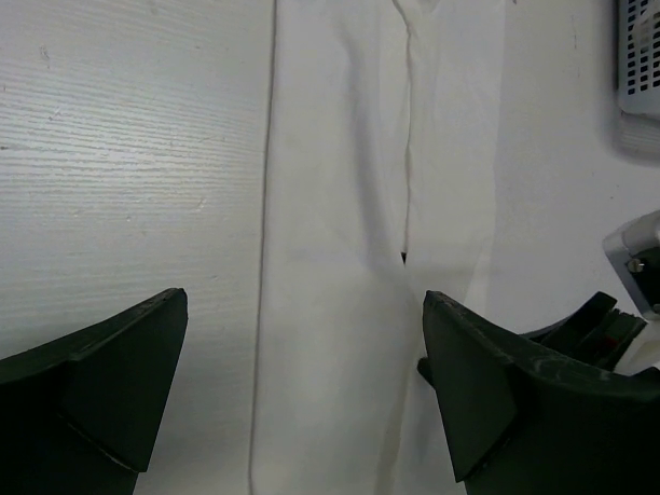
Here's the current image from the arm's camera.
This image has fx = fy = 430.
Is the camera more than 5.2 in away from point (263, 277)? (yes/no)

yes

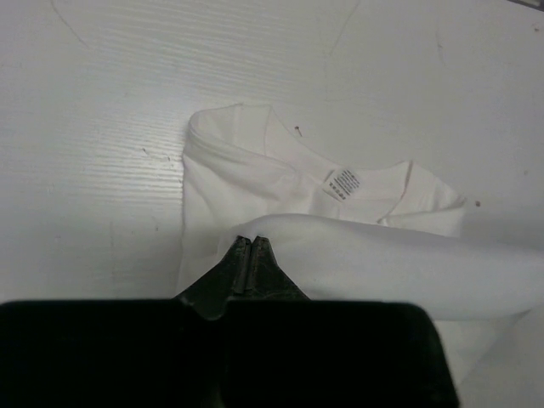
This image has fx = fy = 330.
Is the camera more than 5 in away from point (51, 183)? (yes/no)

yes

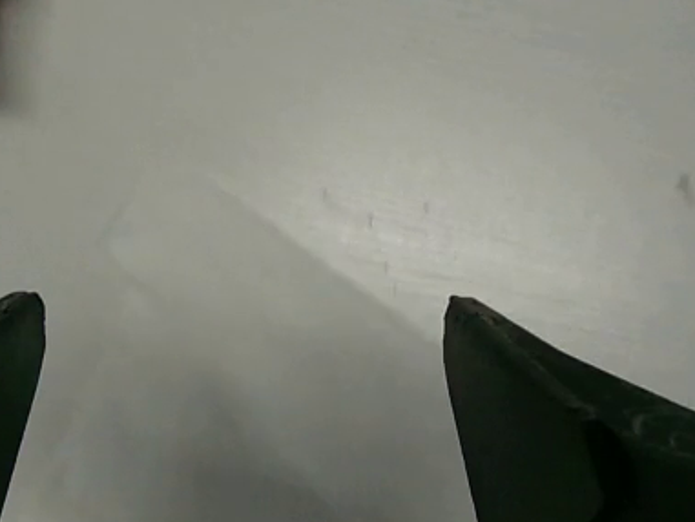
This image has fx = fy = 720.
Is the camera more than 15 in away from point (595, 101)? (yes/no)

no

